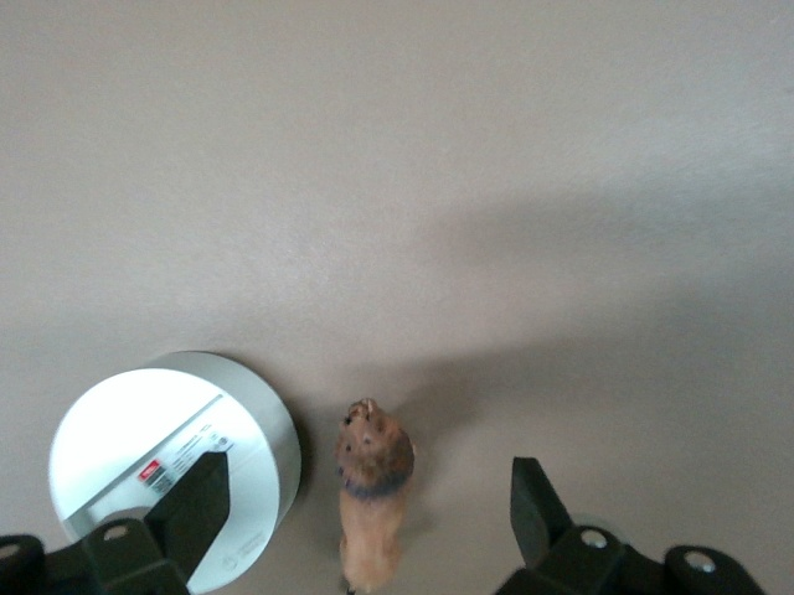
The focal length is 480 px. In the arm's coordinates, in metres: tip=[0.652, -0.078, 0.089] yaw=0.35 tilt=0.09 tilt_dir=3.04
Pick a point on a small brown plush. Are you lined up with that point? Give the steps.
Small brown plush: pixel (374, 451)
Going straight down, the gripper lands at: (379, 458)
Offset right in the picture ≈ -0.002 m
Offset up in the picture ≈ 0.002 m
Picture right, in the arm's axes = (cos(yaw), sin(yaw)) = (cos(0.35), sin(0.35)) = (0.939, 0.343)
Picture up, in the arm's axes = (-sin(yaw), cos(yaw)) = (-0.343, 0.939)
Move = offset right * picture right + offset up * picture up = -0.002 * (0.939, 0.343) + 0.002 * (-0.343, 0.939) = (-0.003, 0.001) m
New position = tip + move = (0.652, -0.078) + (-0.003, 0.001) = (0.649, -0.077) m
Distance to move = sqrt((-0.003)^2 + 0.001^2) = 0.003 m
Lined up (within 0.02 m)? 0.003 < 0.02, so yes
